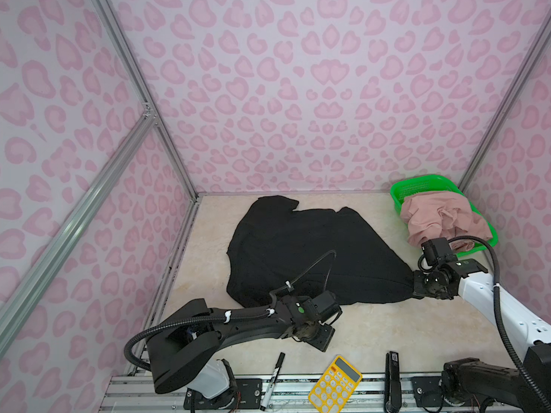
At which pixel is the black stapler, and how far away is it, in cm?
(393, 396), 69.4 cm
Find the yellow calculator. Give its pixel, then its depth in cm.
(331, 394), 73.5 cm
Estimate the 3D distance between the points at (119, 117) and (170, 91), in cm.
18.6
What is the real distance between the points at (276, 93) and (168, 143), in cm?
44.6
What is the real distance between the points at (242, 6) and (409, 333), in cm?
105.2
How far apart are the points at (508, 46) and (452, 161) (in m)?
0.42
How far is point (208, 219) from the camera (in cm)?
115.3
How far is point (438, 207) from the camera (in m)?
0.91
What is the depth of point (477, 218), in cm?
100.1
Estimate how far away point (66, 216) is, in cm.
63.8
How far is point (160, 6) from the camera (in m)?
0.75
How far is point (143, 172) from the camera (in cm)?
93.3
